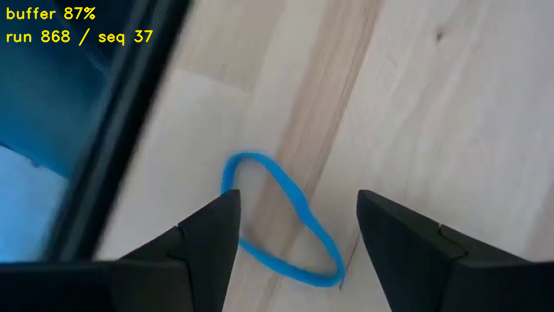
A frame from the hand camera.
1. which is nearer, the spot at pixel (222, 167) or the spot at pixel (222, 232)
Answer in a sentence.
The spot at pixel (222, 232) is the nearer one.
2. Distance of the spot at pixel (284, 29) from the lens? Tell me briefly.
Close to 5.6 inches.
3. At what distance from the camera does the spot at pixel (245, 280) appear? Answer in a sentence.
The camera is 5.4 inches from the spot at pixel (245, 280).
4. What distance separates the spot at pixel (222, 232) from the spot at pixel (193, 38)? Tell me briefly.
Roughly 4.4 inches.
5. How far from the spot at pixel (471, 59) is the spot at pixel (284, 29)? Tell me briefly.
About 3.5 inches apart.
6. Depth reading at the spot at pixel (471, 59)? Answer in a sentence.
I'd say 5.1 inches.
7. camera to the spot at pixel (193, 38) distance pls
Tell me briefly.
Depth: 5.9 inches.
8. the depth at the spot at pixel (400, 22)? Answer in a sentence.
The camera is 5.3 inches from the spot at pixel (400, 22).
